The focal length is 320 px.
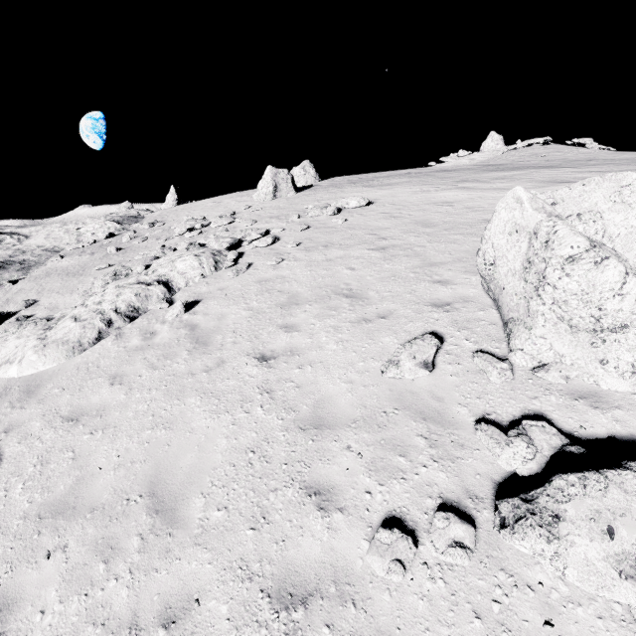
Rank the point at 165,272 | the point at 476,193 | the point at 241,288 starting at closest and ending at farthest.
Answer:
the point at 241,288
the point at 165,272
the point at 476,193

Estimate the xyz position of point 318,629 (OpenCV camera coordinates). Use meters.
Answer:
(0.01, 3.20, 3.26)

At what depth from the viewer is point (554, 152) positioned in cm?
3225

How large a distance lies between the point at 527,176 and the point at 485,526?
65.1 ft

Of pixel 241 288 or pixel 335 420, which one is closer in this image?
pixel 335 420

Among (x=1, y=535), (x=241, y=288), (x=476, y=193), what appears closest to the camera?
(x=1, y=535)

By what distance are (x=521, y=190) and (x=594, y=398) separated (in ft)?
11.5

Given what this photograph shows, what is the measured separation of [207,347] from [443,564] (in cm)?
635

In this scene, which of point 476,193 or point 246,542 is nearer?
point 246,542

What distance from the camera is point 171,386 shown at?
689 centimetres

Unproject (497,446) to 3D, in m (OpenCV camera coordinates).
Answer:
(2.40, 1.72, 4.25)

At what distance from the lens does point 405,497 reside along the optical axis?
4133mm

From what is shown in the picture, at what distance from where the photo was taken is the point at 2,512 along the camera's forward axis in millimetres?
5086

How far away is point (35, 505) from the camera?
200 inches

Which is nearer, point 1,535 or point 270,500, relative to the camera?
point 270,500

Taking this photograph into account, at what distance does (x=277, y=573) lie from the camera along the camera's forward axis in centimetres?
372

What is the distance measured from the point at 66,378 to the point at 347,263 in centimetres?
839

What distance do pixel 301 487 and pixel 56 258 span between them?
21814mm

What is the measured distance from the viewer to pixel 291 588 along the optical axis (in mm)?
3576

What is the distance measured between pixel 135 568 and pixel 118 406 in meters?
3.46

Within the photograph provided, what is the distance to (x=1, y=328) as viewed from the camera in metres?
10.7

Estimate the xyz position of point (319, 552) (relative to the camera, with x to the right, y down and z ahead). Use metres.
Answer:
(0.02, 2.81, 3.82)

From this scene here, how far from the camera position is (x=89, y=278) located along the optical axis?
14508 mm
